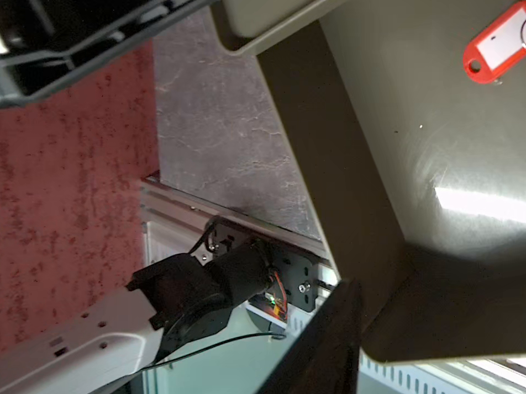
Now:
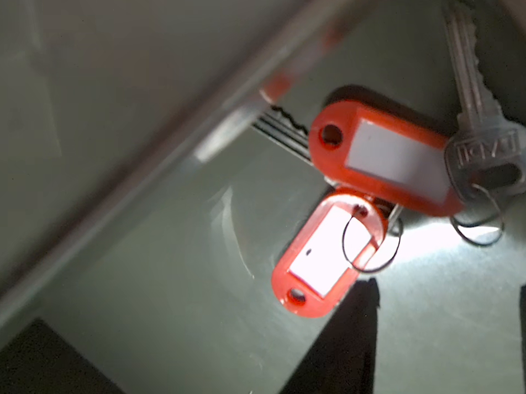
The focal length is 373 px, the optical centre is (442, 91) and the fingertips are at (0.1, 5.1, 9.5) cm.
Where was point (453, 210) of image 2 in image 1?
out of view
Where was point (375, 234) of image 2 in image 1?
out of view
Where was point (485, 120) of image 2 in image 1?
out of view
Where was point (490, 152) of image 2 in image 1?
out of view
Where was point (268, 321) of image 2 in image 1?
[449, 79]
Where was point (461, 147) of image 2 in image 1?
out of view
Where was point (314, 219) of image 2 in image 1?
[504, 15]
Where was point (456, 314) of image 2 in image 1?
out of view
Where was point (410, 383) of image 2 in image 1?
[522, 153]
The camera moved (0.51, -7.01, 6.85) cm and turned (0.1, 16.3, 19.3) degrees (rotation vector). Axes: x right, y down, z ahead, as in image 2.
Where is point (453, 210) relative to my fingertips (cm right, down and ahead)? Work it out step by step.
Match in image 1: out of view, so can't triangulate
Depth by eye ≈ 10.9 cm
Right of the camera ≈ 0.3 cm
Down from the camera ≈ 3.2 cm
Offset = (right, down, depth) - fingertips = (0.3, 3.2, 10.9) - (0.1, 5.1, 9.5) = (0.2, -1.9, 1.4) cm
Between the fingers? no
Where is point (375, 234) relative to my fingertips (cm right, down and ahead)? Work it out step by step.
Match in image 1: out of view, so can't triangulate
Depth by eye ≈ 11.1 cm
Right of the camera ≈ -2.0 cm
Down from the camera ≈ 4.0 cm
Offset = (right, down, depth) - fingertips = (-2.0, 4.0, 11.1) - (0.1, 5.1, 9.5) = (-2.1, -1.1, 1.6) cm
Between the fingers? no
